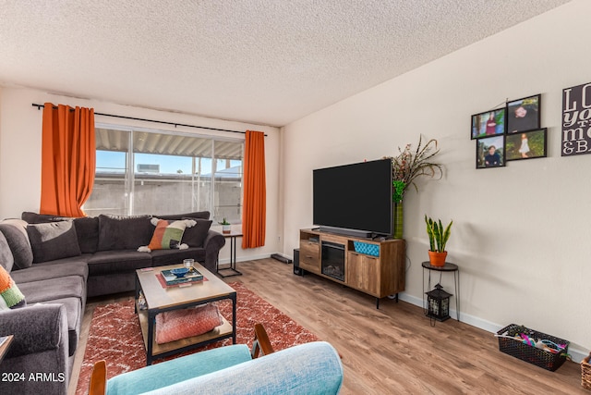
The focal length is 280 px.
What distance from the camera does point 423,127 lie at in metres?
3.07

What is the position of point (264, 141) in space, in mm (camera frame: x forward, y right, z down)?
(5469, -599, -1072)

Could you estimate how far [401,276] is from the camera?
3.17 m

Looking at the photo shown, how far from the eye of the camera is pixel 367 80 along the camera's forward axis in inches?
135

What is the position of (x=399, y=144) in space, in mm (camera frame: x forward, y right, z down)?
(3326, 1223, -620)

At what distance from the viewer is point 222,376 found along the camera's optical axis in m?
0.62

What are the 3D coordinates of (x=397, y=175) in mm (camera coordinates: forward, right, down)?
(3199, 1155, -251)

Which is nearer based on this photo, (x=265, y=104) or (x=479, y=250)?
(x=479, y=250)

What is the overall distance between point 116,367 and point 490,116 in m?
3.55

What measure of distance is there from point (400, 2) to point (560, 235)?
2.10 meters

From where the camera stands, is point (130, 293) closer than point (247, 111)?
Yes

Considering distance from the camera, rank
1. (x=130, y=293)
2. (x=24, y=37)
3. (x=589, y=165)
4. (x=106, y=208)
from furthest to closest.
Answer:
(x=106, y=208) → (x=130, y=293) → (x=24, y=37) → (x=589, y=165)

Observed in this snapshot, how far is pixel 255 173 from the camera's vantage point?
207 inches

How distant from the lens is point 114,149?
14.1ft

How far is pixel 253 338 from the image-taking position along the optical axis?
2.34 metres

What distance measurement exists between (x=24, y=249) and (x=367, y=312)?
3458 millimetres

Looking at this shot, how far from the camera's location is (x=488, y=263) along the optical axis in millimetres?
2523

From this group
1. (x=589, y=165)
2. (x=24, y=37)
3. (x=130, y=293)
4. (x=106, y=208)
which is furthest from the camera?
(x=106, y=208)

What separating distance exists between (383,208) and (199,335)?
2.15m

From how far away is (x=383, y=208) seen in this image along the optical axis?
3080mm

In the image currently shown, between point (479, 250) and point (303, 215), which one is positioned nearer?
point (479, 250)

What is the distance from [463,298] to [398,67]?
2460 mm

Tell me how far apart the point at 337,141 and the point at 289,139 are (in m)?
1.42
